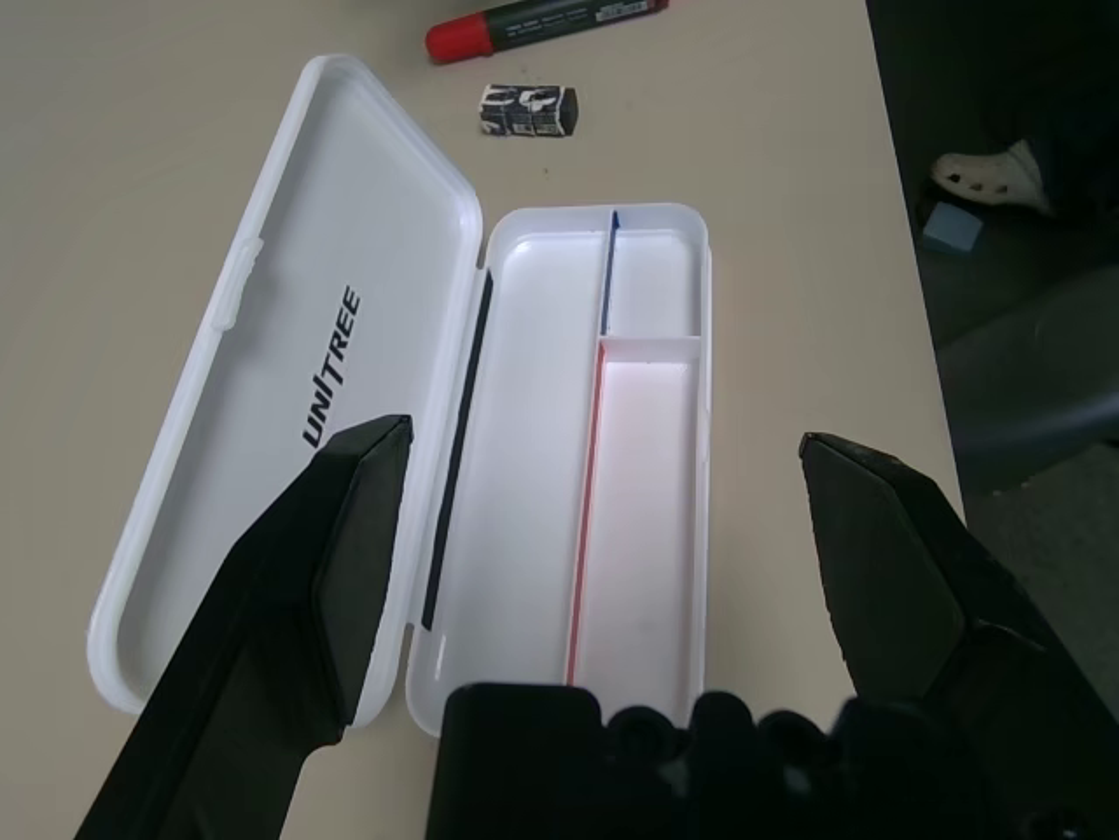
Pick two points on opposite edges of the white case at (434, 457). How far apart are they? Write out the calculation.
Physical size ≈ 15.5 cm
Endpoints: (186, 365), (704, 557)
Apparent size = √((704 - 186)² + (557 - 365)²) = 552 px
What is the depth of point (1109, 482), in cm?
90.5
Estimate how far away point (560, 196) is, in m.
0.30
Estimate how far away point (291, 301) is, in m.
0.20
